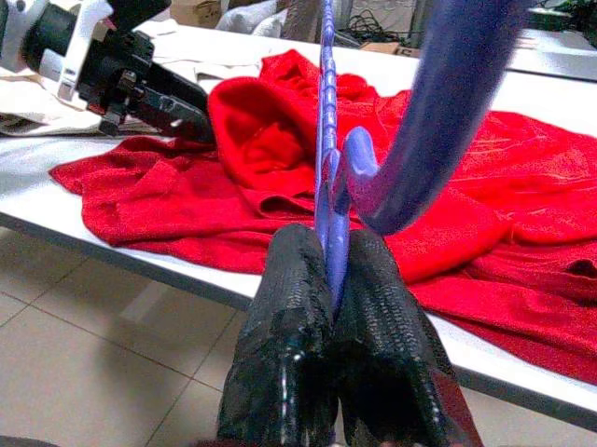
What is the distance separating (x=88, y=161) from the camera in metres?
0.292

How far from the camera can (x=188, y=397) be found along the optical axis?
2.809 feet

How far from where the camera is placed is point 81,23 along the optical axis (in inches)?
8.95

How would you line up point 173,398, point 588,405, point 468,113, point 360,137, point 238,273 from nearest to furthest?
point 468,113
point 360,137
point 588,405
point 238,273
point 173,398

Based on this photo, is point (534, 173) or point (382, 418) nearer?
point (382, 418)

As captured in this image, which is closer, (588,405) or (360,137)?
(360,137)

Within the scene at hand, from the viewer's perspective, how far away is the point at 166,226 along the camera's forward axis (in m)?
0.231

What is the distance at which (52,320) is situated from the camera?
3.258ft

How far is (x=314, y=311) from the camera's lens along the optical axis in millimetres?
61

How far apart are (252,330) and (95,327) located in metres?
1.084

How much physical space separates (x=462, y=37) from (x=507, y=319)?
0.175 m

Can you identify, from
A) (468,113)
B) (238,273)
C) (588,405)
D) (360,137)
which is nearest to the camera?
(468,113)

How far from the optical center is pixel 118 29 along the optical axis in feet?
0.791

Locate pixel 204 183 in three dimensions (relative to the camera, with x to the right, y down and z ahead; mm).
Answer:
(-66, -28, 276)

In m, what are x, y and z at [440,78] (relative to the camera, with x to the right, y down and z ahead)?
(0.017, -0.017, 0.043)

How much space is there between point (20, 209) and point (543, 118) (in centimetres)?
55.3

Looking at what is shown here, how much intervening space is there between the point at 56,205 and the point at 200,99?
0.131 meters

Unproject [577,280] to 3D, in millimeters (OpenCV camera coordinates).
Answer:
(145, 30, 190)

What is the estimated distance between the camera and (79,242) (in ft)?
0.772

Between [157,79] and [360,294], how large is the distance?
0.880 feet

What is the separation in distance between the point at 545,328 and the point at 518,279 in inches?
1.34

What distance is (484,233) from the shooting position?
22.5 centimetres

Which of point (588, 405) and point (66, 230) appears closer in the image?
point (588, 405)
